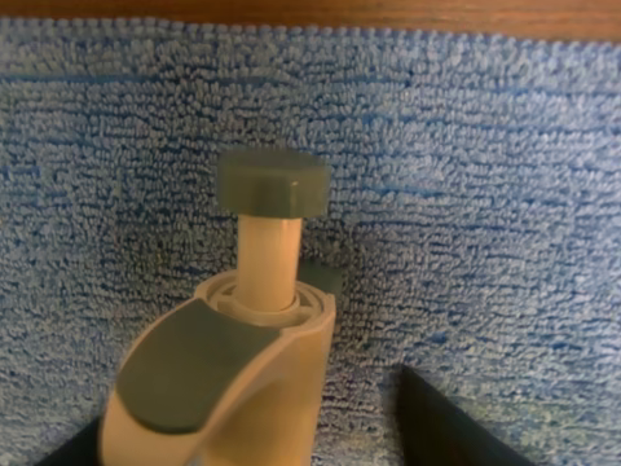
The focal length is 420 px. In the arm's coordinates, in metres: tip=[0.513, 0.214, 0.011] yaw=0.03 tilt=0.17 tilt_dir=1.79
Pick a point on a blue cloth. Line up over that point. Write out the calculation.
Blue cloth: at (505, 144)
Where the gripper would land: (272, 389)
Gap right in the image ≈ 0.049 m
Gap up in the image ≈ 0.055 m
Image right, in the arm's axes = (cos(yaw), sin(yaw)) = (cos(0.03), sin(0.03)) = (1.000, 0.030)
Image up, in the arm's axes = (-sin(yaw), cos(yaw)) = (-0.030, 1.000)
Move = gap right × image right + gap up × image up = 0.049 × (1.000, 0.030) + 0.055 × (-0.030, 1.000) = (0.047, 0.056) m
New position = tip + move = (0.513, 0.214) + (0.047, 0.056) = (0.560, 0.270) m
Distance to move = √(0.047² + 0.056²) = 0.073 m
Lined up before moving (within 0.02 m)? 0.073 ≥ 0.02, so no
